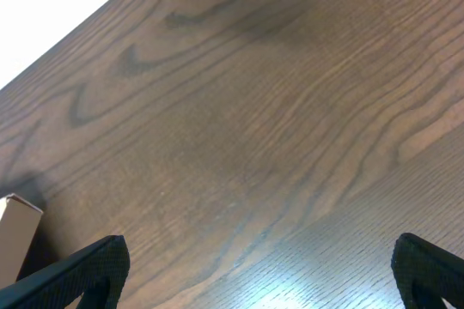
(1) Horizontal alignment with the box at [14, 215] requires moving which way, left or right?
(A) left
(B) right
Solution: A
(2) Teleop check — nudging the hand 35 cm forward, would it still be short of the box?
(A) No
(B) Yes
Solution: A
